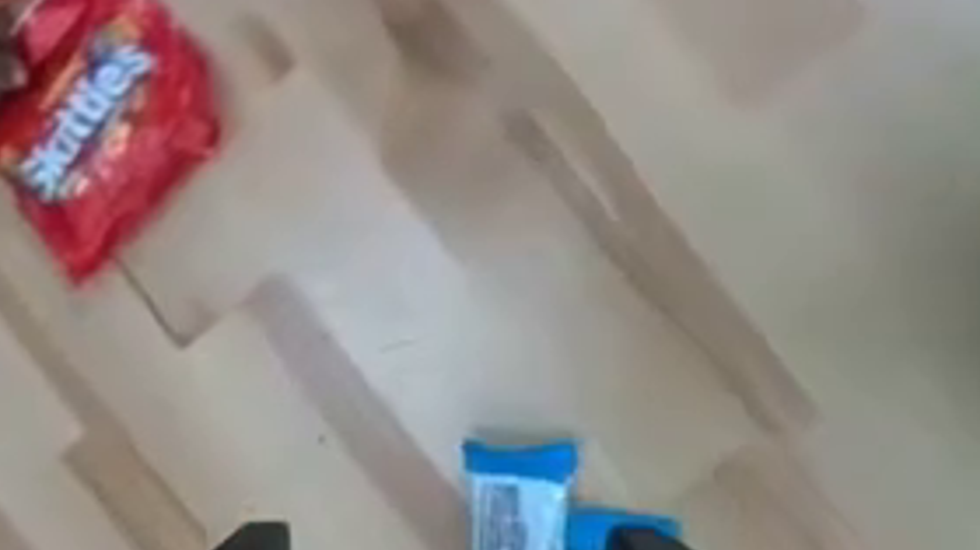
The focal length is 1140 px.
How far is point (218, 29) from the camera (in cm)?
35.1
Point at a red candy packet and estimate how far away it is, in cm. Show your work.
Pixel: (99, 138)
Endpoints: (15, 187), (176, 26)
Apparent span = √((176 − 15)² + (187 − 26)²) = 228 px
Physical span ≈ 7.2 cm
Distance = focal length × physical span ÷ apparent span = 1140 × 7.2 ÷ 228 = 36.0 cm
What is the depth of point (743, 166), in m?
0.323
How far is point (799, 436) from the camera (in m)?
0.330
